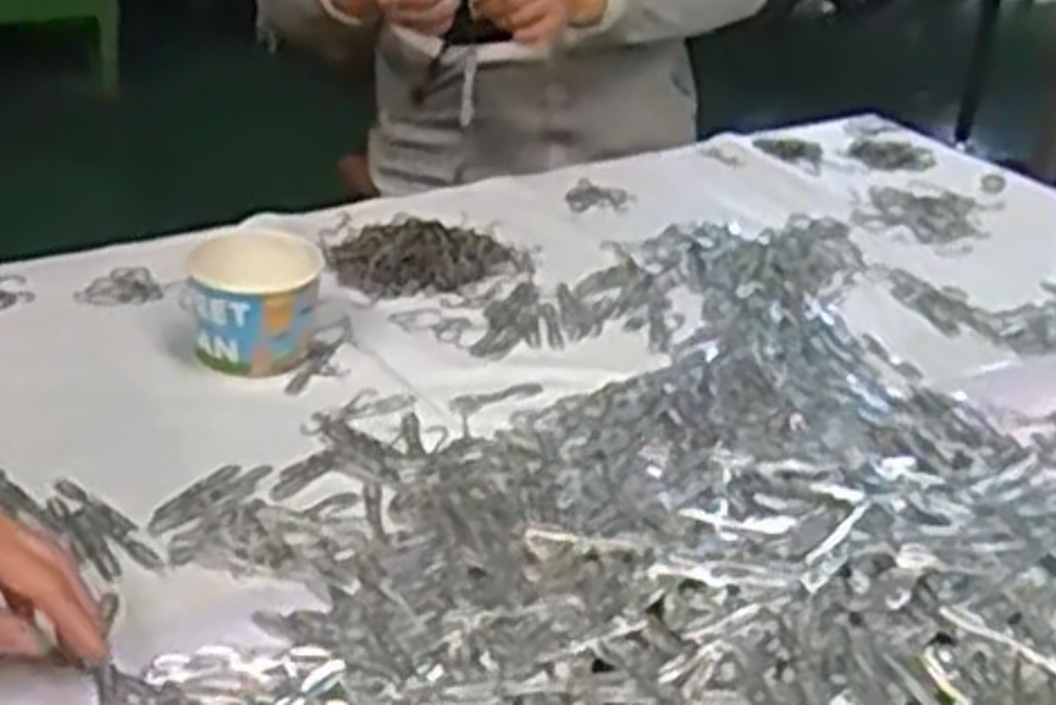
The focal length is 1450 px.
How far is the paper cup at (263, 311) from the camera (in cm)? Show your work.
Opposite edges: (255, 227), (255, 377)
Real size ≈ 10.3 cm
Apparent size = 377 - 227 = 150 px
Distance from the camera = focal length × real size / apparent size = 1450 × 10.3 / 150 = 99.6 cm
